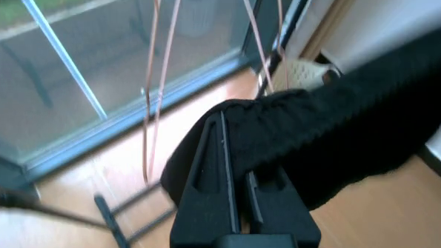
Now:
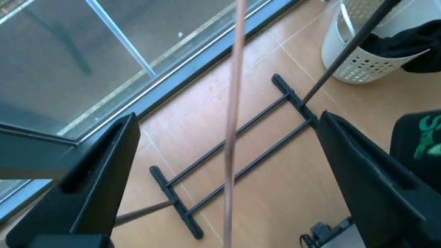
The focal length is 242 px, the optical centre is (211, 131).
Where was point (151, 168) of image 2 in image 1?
[96, 197]
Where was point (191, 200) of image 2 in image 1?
[130, 230]
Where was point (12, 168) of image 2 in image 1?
out of view
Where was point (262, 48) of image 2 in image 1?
[207, 103]
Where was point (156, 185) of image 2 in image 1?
[97, 213]
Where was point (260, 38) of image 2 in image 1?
[206, 95]
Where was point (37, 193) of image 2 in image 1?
out of view
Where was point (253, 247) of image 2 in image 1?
out of view
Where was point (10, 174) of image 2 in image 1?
out of view
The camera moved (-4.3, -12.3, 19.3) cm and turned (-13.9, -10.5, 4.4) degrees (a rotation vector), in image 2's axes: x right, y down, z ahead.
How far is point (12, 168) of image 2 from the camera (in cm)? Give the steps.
Match in image 1: out of view, so can't triangulate
Estimated depth ~ 76.5 cm
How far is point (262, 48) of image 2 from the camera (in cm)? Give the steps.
Match in image 1: (207, 103)
Lens distortion: small
Without the rotation = (207, 103) rotated by (13.9, 10.5, -4.4) degrees = (248, 38)
Disparity in x = 248 - 262 = -14 px
Pixels from centre = 248 - 211 = 37 px
Depth = (focal length * move right - pixels from centre * move ahead) / disparity = (242 * (-4.3) - 37 * 19.3) / (-14) = (-1040.6 - 714.1) / (-14) = -1754.7 / (-14) = 125.3 cm
